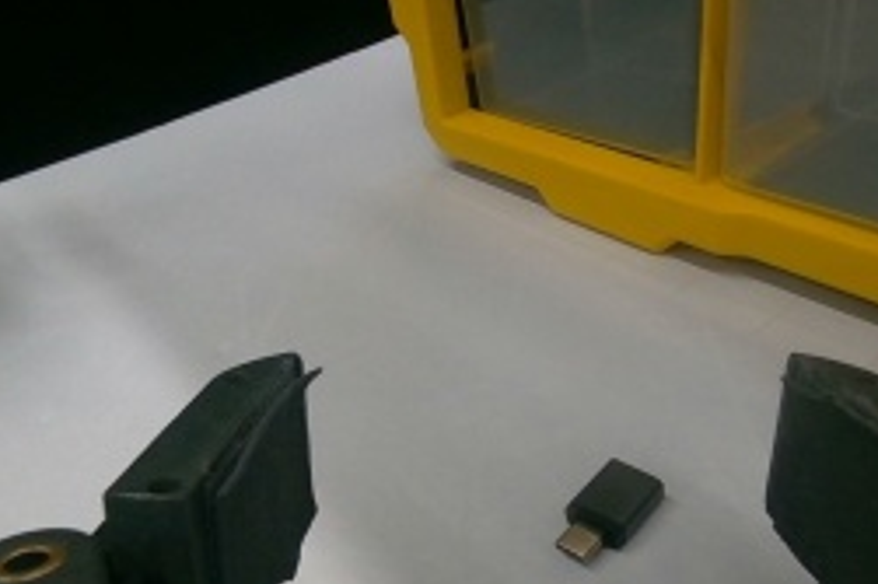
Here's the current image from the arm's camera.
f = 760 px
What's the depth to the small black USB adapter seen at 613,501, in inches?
6.6 in
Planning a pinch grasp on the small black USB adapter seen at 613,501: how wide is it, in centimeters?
1.4 cm
